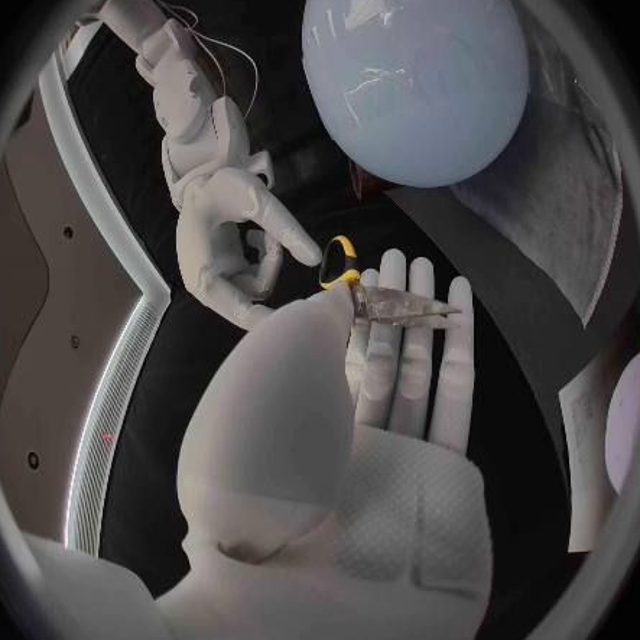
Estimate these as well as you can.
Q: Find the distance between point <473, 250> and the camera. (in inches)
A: 8.6 inches.
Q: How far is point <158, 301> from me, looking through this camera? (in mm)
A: 1190 millimeters.
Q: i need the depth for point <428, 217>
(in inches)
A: 12.5 inches.
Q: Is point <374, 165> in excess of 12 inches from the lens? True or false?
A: False.
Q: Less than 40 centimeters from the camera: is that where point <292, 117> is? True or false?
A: False.
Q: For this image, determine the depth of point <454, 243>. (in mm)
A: 259 millimeters.
